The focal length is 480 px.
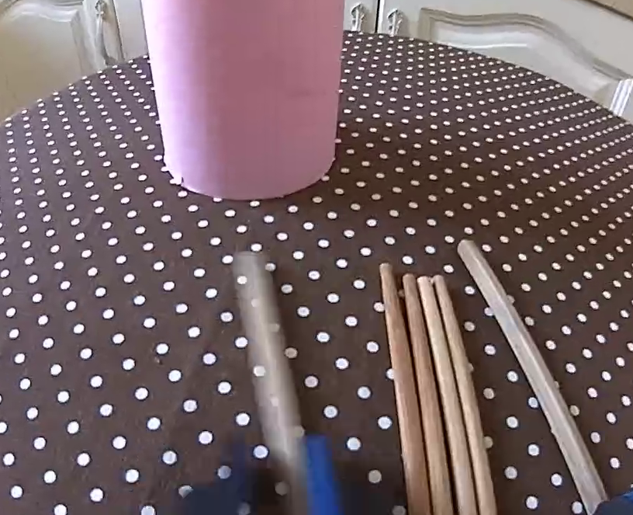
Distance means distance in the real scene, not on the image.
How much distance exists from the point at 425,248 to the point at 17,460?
16.7 centimetres

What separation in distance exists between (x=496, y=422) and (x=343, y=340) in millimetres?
57

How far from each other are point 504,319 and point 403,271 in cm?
4.2

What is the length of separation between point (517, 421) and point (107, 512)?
5.01 inches

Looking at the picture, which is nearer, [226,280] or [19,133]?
[226,280]

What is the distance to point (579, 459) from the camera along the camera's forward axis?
5.00 inches

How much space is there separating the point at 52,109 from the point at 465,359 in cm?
28.4

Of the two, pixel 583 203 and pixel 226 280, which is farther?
pixel 583 203

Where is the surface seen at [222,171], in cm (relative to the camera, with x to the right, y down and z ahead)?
(-3.8, -3.6, 19.4)

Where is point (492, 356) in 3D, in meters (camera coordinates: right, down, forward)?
(0.061, 0.032, 0.155)

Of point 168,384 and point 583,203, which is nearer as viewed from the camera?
point 168,384

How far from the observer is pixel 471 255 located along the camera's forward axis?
0.185 metres

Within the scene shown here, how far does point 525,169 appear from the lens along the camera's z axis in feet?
0.790

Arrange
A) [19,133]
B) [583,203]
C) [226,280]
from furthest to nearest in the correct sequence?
[19,133] → [583,203] → [226,280]

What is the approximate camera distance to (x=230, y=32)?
152 mm

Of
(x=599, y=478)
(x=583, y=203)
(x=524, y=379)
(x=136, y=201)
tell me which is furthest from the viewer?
(x=583, y=203)

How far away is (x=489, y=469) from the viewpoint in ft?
0.398

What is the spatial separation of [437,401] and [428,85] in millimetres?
235

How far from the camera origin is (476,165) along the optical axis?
9.31 inches

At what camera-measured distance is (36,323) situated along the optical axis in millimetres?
151

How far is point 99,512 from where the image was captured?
108mm

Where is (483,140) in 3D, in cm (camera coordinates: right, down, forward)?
(9.5, -6.8, 25.7)

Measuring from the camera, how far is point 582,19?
0.491 m
